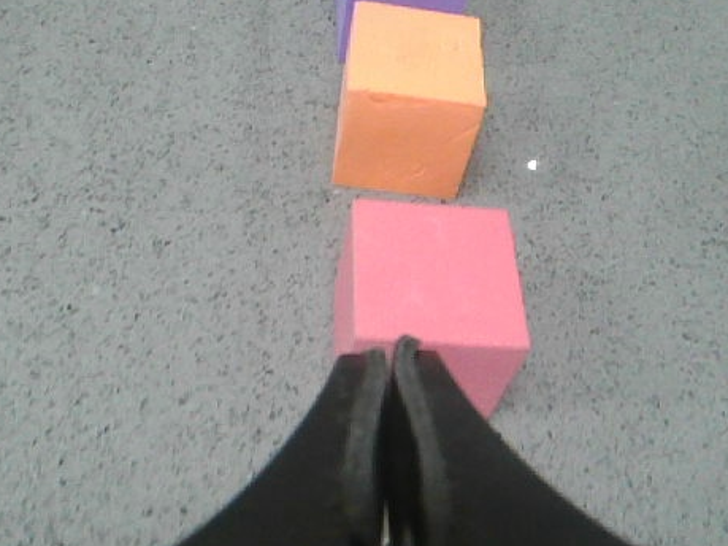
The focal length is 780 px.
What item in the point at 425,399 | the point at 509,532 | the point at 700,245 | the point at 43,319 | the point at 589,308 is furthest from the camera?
the point at 700,245

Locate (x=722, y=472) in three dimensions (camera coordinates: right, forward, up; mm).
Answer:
(140, 308, -77)

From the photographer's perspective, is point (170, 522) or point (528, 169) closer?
point (170, 522)

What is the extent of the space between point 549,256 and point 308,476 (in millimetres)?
291

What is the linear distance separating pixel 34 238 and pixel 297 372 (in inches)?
4.90

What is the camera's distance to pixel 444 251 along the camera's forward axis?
27.6cm

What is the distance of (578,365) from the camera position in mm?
327

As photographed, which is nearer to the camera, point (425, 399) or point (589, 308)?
point (425, 399)

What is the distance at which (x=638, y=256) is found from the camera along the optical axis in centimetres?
36.5

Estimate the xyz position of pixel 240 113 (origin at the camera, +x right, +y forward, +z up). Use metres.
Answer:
(-0.062, 0.386, 0.080)

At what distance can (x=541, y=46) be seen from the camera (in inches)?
17.63

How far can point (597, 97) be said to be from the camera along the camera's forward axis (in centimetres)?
42.8

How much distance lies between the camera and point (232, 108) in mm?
387

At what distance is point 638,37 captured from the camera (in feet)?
1.53

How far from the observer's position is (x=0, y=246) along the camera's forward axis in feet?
1.06

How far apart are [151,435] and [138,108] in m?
0.17

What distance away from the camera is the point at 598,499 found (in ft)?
0.97

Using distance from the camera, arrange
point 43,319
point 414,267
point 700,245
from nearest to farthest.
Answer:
1. point 414,267
2. point 43,319
3. point 700,245

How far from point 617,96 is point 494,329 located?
0.23 meters

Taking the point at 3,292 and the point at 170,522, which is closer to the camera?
the point at 170,522

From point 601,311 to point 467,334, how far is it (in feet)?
0.37

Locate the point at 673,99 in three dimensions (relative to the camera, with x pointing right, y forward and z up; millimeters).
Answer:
(177, 436, 99)

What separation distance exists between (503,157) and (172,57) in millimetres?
179
